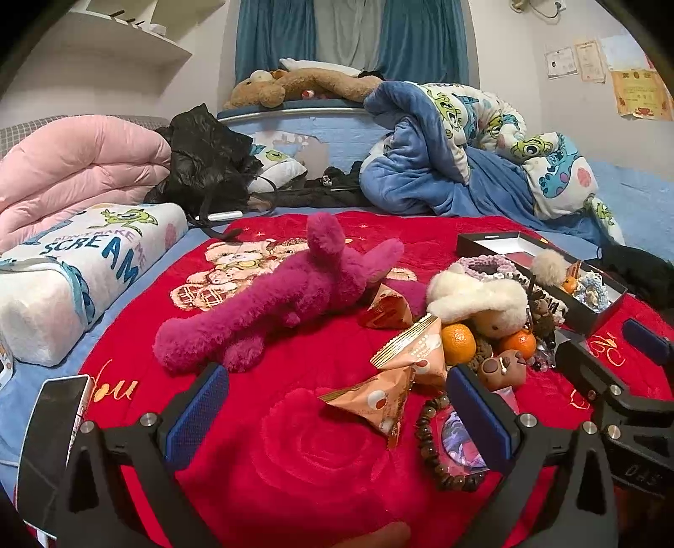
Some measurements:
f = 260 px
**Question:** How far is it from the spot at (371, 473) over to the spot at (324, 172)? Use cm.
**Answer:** 133.2cm

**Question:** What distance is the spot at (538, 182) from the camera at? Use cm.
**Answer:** 72.3cm

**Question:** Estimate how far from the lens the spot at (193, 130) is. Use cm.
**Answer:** 79.9cm

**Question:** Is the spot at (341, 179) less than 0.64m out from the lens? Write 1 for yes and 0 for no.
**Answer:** 0

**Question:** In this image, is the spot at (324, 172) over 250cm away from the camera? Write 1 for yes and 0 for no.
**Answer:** 0

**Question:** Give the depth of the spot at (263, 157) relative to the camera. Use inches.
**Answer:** 42.4in

